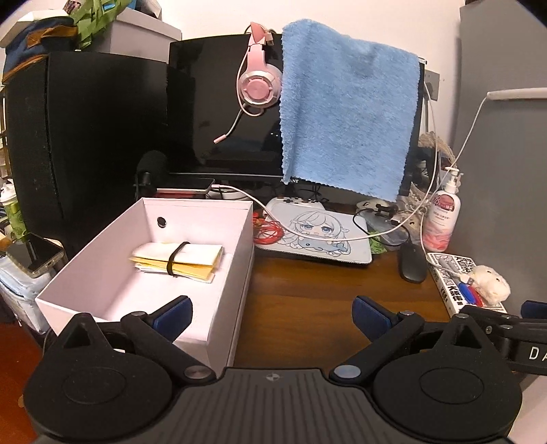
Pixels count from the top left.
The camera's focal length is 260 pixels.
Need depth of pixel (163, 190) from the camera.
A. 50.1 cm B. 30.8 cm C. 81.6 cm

A

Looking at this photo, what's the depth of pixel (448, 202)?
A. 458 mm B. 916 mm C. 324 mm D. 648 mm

A

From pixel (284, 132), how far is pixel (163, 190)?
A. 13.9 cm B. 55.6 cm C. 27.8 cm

C

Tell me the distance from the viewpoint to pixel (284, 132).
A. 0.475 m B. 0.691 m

A

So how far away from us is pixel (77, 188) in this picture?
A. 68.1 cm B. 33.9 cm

B

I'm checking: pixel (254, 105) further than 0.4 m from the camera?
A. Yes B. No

A

